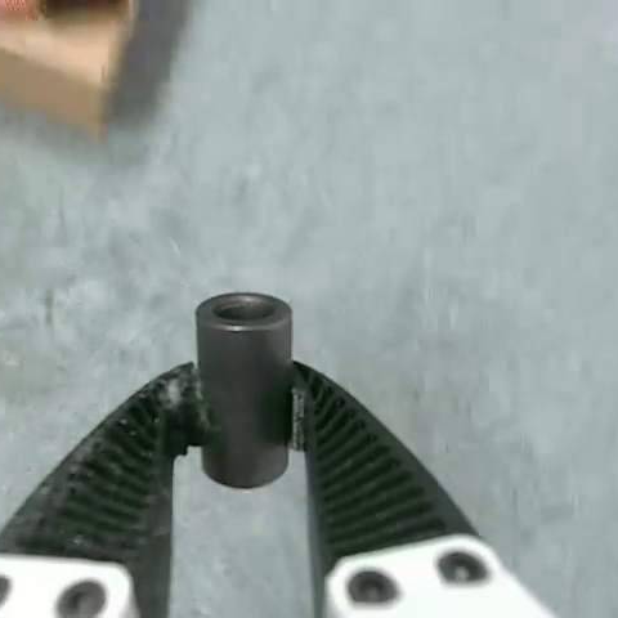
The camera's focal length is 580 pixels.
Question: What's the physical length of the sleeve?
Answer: 0.039 metres

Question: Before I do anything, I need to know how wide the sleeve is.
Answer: 0.017 metres

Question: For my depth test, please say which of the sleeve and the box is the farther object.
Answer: The box

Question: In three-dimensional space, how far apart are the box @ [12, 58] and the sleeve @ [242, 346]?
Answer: 0.185 metres

